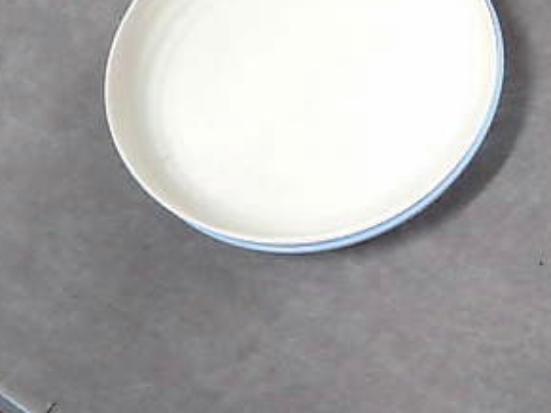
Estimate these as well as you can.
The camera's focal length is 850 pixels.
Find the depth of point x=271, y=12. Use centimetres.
48.8 centimetres or so.
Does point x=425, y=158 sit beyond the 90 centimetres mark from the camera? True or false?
False
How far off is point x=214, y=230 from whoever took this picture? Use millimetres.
424 millimetres.
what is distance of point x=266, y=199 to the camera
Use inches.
Point x=266, y=199 sits about 17.3 inches away.
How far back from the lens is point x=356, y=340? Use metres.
Somewhere near 0.401 metres.
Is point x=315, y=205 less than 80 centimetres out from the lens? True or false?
True
